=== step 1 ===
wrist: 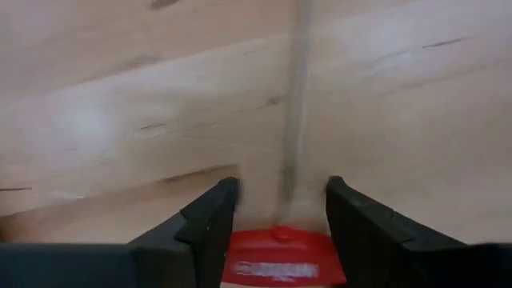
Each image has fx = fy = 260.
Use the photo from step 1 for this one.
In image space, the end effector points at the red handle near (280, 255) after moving down.
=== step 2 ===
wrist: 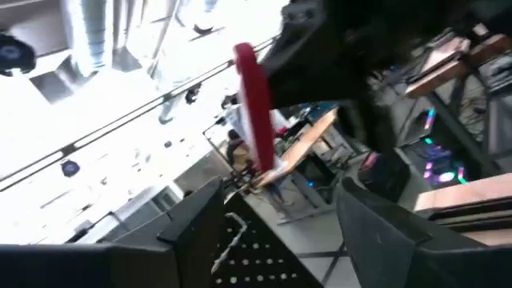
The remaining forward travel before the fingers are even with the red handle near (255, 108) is 4.8 centimetres.
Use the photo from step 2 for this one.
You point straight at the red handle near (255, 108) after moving 1.1 centimetres to the left and 2.5 centimetres up.
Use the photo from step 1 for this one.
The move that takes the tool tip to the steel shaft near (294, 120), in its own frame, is 0.3 centimetres to the right, 3.2 centimetres up and 0.3 centimetres back.
